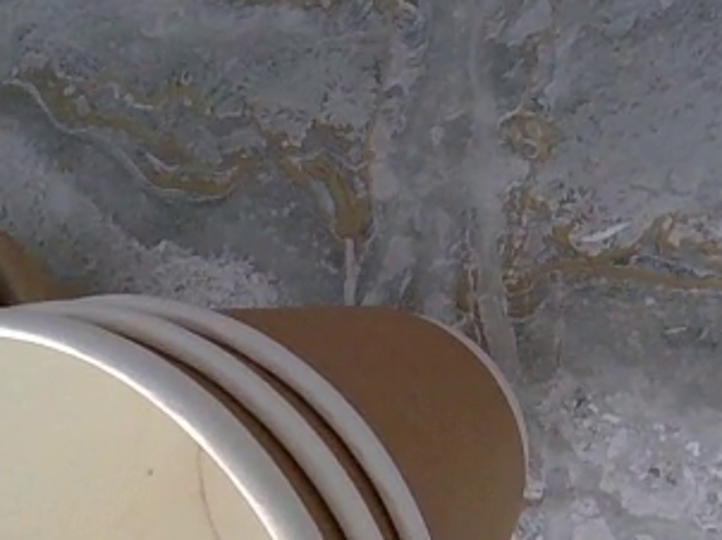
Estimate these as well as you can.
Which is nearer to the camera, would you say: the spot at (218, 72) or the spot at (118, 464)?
the spot at (118, 464)
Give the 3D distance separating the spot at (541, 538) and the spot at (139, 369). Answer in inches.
6.0 inches
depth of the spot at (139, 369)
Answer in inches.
3.6 inches
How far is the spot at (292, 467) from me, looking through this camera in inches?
3.6 inches
